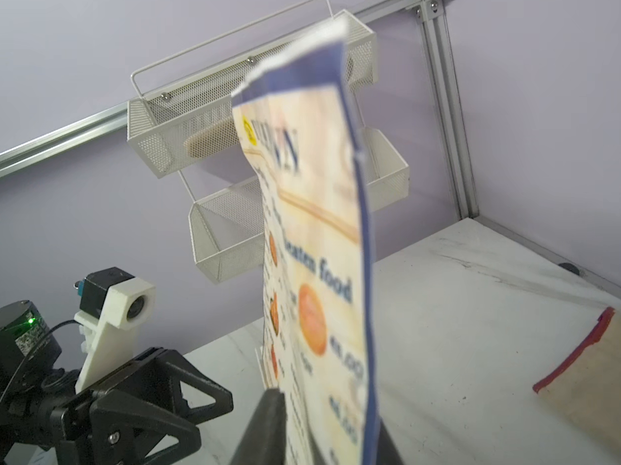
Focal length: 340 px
From the fingertips, how would one move along the gripper's axes to arrive at the menu (centimetres)? Roughly is fine.
=> Left 0 cm, up 7 cm, forward 0 cm.
